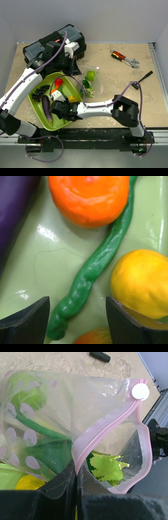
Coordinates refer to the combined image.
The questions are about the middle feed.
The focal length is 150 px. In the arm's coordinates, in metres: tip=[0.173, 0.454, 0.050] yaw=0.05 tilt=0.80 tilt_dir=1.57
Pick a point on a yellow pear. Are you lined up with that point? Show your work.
Yellow pear: pixel (156, 284)
Where the gripper would land if lowered vertically: (76, 296)
Error right in the image ~ 0.060 m
Error up in the image ~ 0.016 m
Image right, in the arm's axes = (cos(yaw), sin(yaw)) = (cos(0.05), sin(0.05)) = (0.999, 0.050)
Image up, in the arm's axes = (-sin(yaw), cos(yaw)) = (-0.050, 0.999)
Move = error right * image right + error up * image up = 0.060 * (0.999, 0.050) + 0.016 * (-0.050, 0.999) = (0.059, 0.019) m
New position = tip + move = (0.173, 0.454) + (0.059, 0.019) = (0.232, 0.473) m
Distance to move = sqrt(0.059**2 + 0.019**2) = 0.062 m
Lined up (within 0.02 m)? 0.062 >= 0.02, so no
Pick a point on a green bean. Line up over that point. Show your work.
Green bean: pixel (93, 267)
Where the gripper would land if lowered vertically: (76, 296)
Error right in the image ~ 0.018 m
Error up in the image ~ 0.031 m
Image right, in the arm's axes = (cos(yaw), sin(yaw)) = (cos(0.05), sin(0.05)) = (0.999, 0.050)
Image up, in the arm's axes = (-sin(yaw), cos(yaw)) = (-0.050, 0.999)
Move = error right * image right + error up * image up = 0.018 * (0.999, 0.050) + 0.031 * (-0.050, 0.999) = (0.016, 0.032) m
New position = tip + move = (0.173, 0.454) + (0.016, 0.032) = (0.189, 0.486) m
Distance to move = sqrt(0.016**2 + 0.032**2) = 0.036 m
Lined up to begin with (within 0.02 m)? 0.036 >= 0.02, so no
